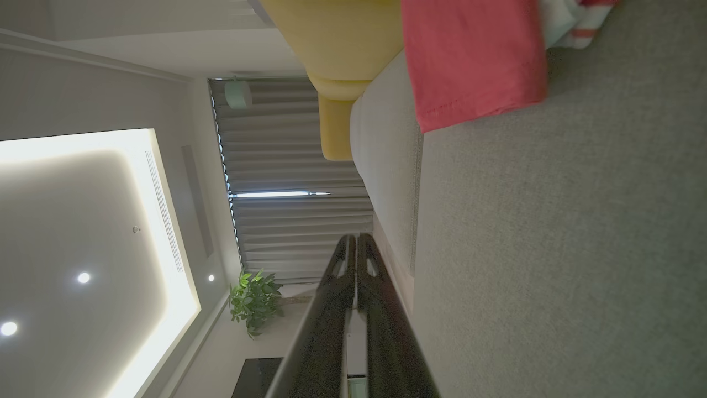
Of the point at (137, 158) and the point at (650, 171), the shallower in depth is the point at (650, 171).
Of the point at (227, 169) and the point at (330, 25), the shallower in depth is the point at (330, 25).
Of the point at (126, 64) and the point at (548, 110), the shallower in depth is the point at (548, 110).
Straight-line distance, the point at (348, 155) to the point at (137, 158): 2.1 meters.
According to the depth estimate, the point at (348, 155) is 2.8 meters from the camera.
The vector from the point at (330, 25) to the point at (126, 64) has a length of 2.5 meters.
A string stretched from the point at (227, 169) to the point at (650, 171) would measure 4.0 meters.
